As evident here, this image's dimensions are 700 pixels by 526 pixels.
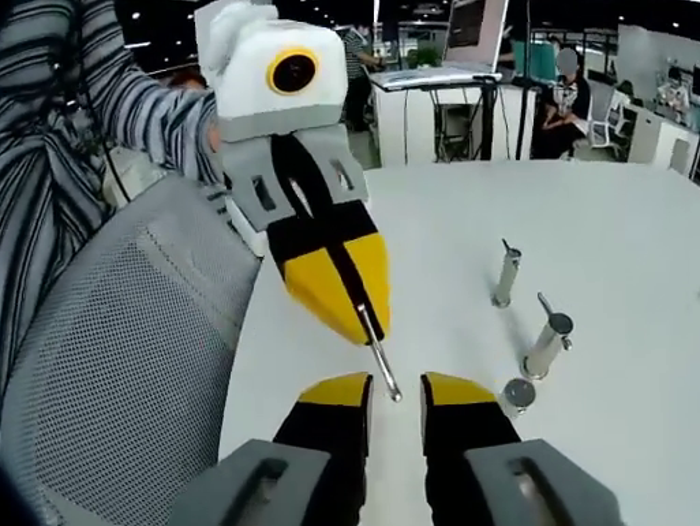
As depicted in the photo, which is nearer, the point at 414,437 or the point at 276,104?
the point at 276,104

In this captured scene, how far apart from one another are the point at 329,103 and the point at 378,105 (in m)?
1.996

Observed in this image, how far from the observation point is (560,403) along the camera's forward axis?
16.2cm

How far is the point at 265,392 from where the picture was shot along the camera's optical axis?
222mm

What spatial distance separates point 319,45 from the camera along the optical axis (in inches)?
4.55

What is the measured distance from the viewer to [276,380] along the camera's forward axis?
0.759ft

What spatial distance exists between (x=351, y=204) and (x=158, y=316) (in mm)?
213

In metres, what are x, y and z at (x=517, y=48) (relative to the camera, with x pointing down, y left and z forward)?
(-1.342, -1.015, 1.203)

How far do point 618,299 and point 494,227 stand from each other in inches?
7.54

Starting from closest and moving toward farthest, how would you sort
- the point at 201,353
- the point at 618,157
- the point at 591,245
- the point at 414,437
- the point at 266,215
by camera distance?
the point at 266,215 < the point at 414,437 < the point at 201,353 < the point at 591,245 < the point at 618,157

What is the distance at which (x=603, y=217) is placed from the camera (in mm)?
324

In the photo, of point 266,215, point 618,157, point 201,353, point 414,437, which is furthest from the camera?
point 618,157

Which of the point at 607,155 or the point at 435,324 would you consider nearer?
the point at 435,324

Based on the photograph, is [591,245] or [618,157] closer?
[591,245]

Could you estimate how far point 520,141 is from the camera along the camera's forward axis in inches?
61.35

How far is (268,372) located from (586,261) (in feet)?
1.227

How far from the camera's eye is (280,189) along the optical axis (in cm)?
14.5

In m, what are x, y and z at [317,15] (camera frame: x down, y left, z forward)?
(-3.930, 0.664, 3.366)

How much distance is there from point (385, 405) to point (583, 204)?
1.456 feet

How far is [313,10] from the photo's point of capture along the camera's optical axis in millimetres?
3295

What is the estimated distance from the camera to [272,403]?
0.703 ft

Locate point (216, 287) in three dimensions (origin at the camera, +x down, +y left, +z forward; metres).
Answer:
(0.029, 0.149, 0.297)

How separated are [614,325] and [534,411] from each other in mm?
137
